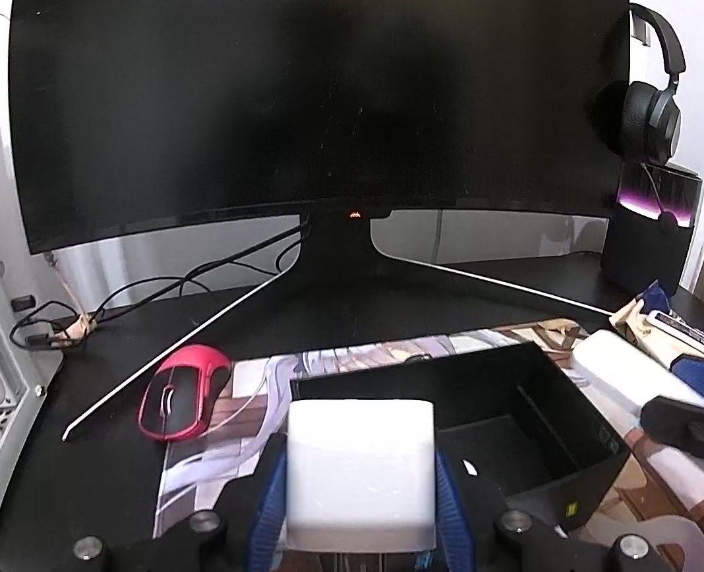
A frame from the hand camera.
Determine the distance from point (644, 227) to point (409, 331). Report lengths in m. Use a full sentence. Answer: Measured point to point, point (644, 227) and point (409, 331) are 0.364 metres apart.
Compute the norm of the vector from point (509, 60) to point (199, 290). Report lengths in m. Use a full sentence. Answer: The direct distance between point (509, 60) and point (199, 290) works out to 0.466 metres.
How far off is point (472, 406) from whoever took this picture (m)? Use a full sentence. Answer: Looking through the camera, point (472, 406) is about 0.285 metres away.
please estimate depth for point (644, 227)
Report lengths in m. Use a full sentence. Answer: The estimated depth of point (644, 227) from the camera is 0.444 metres.
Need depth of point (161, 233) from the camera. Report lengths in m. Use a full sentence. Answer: The camera is separated from point (161, 233) by 0.521 metres.
